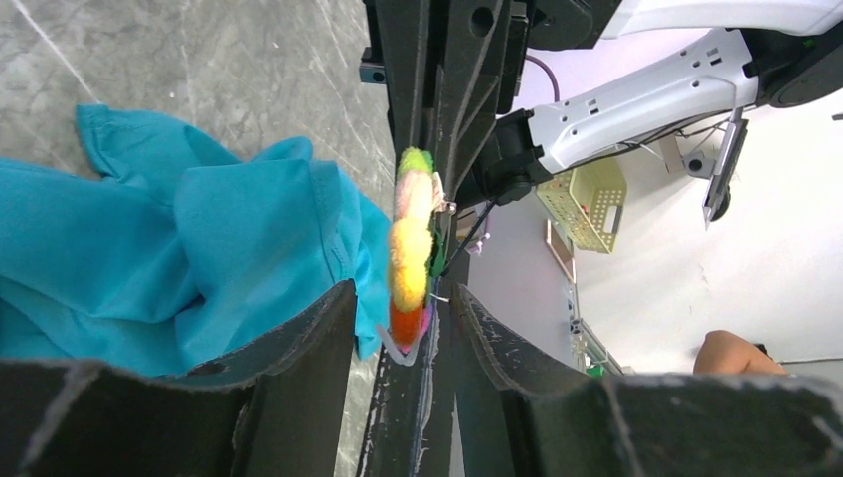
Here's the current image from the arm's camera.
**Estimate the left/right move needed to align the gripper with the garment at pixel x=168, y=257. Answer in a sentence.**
The side offset from the fingertips to the garment works out to 0.135 m to the left.

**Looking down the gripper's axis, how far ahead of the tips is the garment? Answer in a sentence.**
Measured along the approach axis, the fingertips are short of the garment by 0.061 m.

